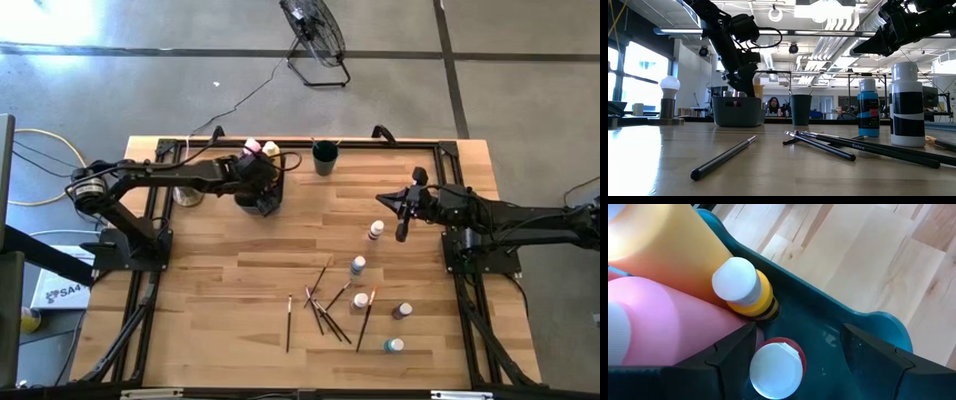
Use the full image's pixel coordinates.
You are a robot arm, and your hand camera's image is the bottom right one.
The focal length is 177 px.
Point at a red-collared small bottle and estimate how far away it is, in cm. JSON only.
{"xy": [777, 368], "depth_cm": 8.7}
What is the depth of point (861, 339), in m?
0.082
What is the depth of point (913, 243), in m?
0.195
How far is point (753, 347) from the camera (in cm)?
9.8
